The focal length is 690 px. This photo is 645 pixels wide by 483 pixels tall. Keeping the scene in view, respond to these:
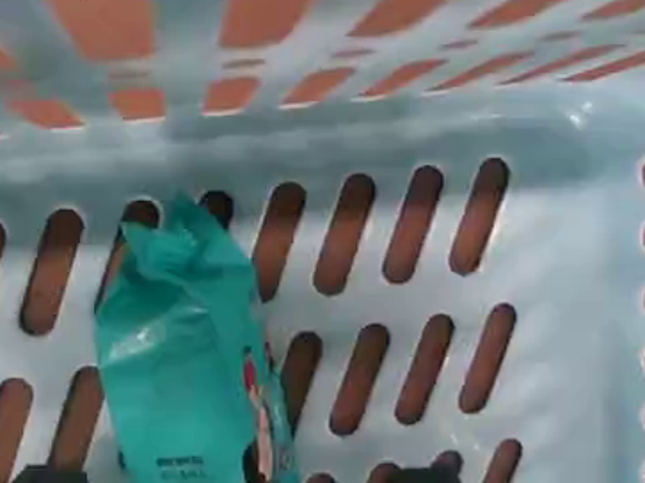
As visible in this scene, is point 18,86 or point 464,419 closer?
point 18,86

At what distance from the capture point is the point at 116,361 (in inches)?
6.35

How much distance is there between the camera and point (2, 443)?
196 millimetres

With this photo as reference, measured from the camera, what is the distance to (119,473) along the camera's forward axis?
8.07 inches

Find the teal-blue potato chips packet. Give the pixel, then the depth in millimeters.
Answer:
(194, 419), 162 millimeters

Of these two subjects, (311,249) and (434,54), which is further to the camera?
(311,249)

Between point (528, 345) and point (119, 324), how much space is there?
0.136 metres

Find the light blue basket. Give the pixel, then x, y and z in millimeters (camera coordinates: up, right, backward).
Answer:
(244,135), at (31, -23, -201)

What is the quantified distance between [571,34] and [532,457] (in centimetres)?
15.8

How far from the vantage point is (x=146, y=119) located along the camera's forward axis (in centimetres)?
16.7

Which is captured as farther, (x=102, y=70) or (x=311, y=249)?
(x=311, y=249)

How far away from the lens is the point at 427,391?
0.739 feet

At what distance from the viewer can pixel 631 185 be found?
210 millimetres

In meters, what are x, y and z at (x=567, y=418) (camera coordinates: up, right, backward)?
(-0.060, 0.083, -0.236)

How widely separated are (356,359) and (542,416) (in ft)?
0.226

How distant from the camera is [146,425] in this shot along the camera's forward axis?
163mm

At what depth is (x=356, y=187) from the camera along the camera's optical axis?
0.693 feet

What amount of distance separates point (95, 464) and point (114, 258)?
0.064m

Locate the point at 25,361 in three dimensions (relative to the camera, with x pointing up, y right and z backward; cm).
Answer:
(-3.5, -8.7, -19.5)
